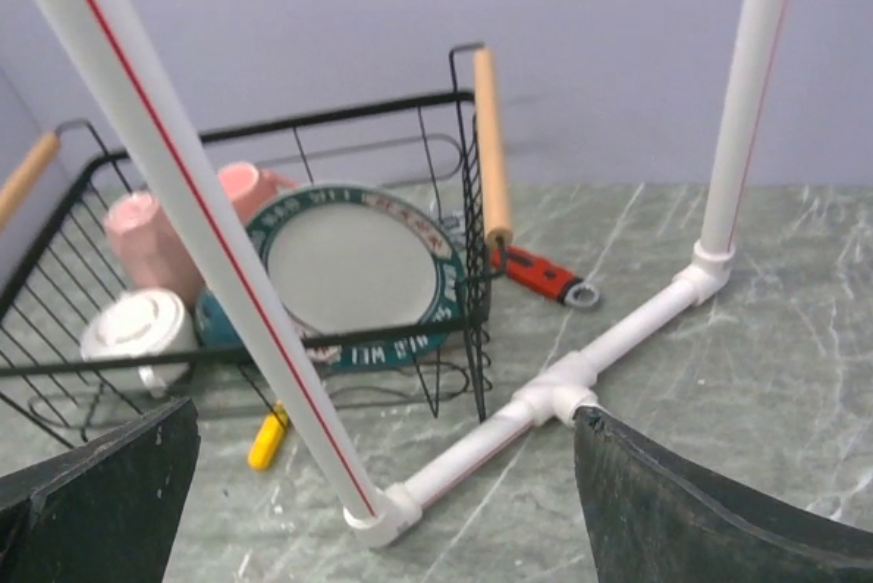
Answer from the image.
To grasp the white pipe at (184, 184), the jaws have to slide left.
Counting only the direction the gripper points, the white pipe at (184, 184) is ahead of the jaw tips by 116 millimetres.
